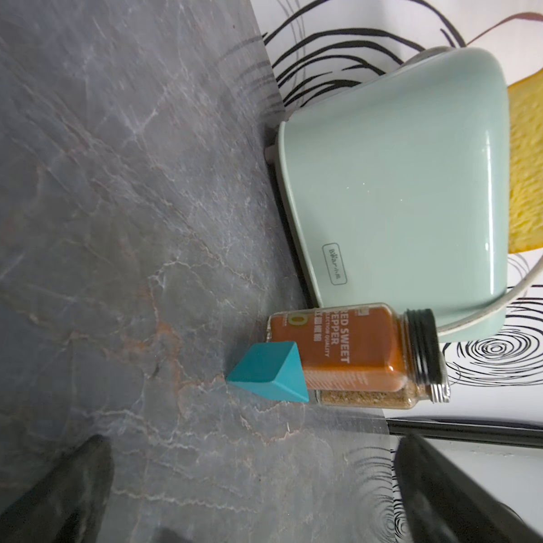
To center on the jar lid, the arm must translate right.
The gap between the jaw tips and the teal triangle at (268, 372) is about seven centimetres.
